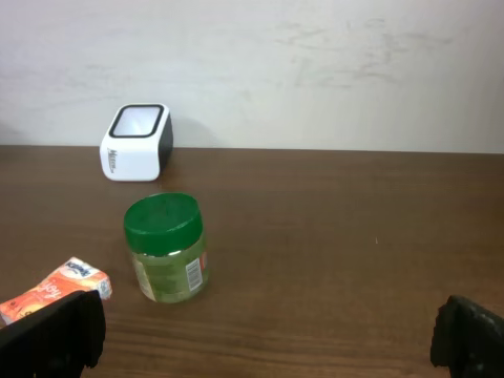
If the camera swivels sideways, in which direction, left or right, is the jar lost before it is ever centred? right
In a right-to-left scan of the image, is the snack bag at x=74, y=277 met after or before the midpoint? after
